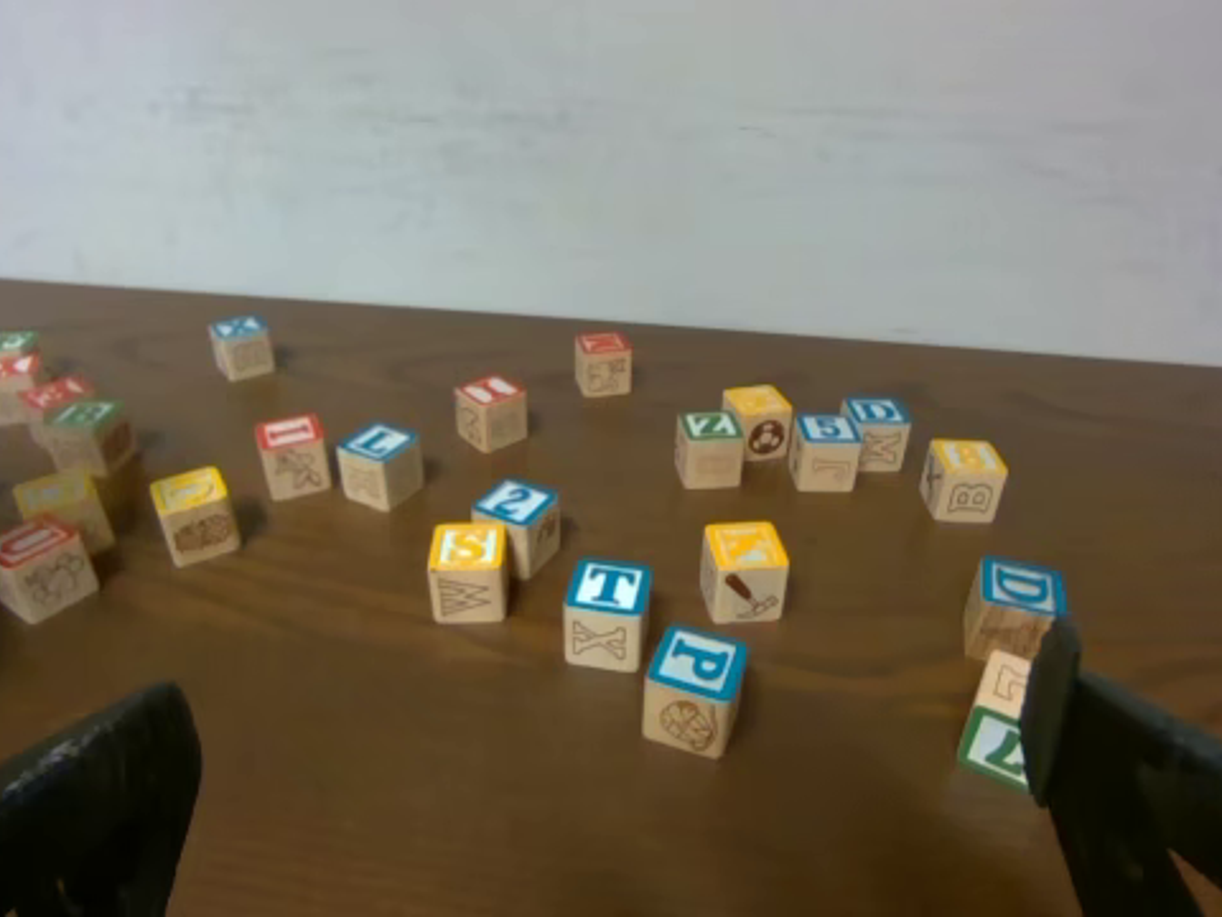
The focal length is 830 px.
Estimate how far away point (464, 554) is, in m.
0.34
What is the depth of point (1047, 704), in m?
0.09
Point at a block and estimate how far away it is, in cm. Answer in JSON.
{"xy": [696, 671], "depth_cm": 28.1}
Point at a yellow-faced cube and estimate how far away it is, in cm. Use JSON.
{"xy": [961, 485], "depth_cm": 40.4}
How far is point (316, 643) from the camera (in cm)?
33.4
